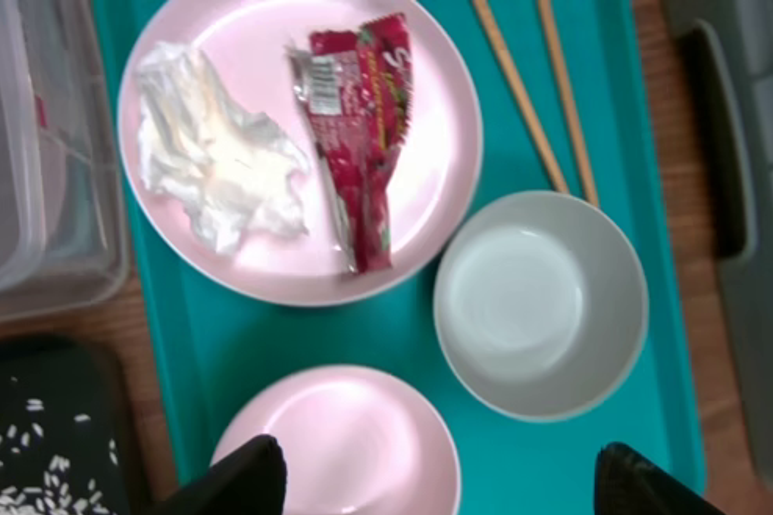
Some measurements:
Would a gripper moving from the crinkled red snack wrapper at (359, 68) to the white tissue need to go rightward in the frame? no
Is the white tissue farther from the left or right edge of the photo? right
